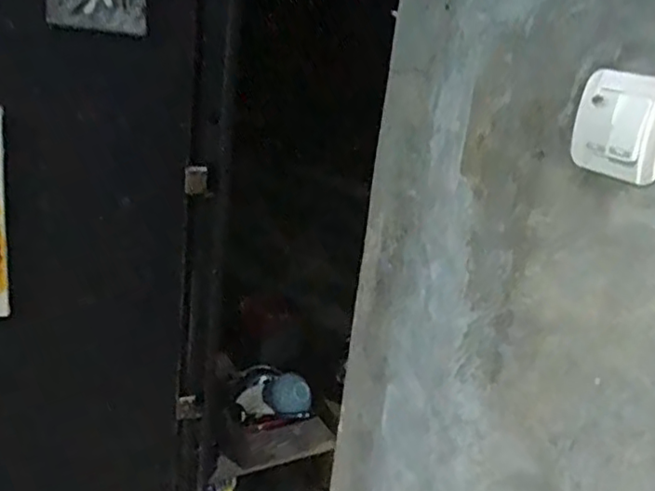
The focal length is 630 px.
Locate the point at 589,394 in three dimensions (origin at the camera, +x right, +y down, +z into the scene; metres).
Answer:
(0.225, 0.129, 0.534)

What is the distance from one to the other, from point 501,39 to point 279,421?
205.0cm

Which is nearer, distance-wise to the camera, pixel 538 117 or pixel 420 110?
pixel 538 117

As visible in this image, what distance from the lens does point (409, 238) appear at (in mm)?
763

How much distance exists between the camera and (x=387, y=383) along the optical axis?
82.5cm

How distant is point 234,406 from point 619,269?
209.0 cm

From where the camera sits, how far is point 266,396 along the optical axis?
2473 millimetres

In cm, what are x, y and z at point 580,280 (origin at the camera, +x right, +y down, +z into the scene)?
(21.9, 3.0, 54.0)

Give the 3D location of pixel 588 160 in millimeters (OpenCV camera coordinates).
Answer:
(218, -71, 518)

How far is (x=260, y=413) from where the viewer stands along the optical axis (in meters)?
2.456

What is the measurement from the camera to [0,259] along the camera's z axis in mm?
1418

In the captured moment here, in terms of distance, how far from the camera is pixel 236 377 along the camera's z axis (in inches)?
104.69

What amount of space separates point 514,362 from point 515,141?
0.707 feet

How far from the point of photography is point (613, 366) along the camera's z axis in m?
0.516

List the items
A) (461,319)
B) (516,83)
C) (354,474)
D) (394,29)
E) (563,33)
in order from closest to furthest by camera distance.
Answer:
(563,33), (516,83), (461,319), (394,29), (354,474)

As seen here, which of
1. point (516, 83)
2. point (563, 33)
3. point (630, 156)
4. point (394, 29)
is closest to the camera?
point (630, 156)

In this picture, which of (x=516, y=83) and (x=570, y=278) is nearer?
(x=570, y=278)

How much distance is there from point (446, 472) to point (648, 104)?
465mm

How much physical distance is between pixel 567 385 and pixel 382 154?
1.234ft

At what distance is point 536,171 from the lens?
58.0 cm

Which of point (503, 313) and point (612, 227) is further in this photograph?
point (503, 313)

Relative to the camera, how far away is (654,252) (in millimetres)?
476

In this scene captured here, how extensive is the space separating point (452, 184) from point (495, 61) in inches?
5.29
